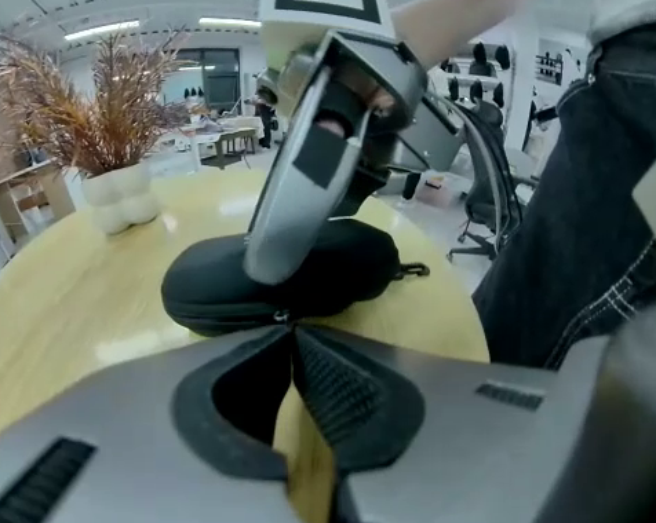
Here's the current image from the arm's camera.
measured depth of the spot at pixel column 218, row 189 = 306mm
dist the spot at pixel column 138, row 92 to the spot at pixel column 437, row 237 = 1867mm
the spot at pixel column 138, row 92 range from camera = 118mm
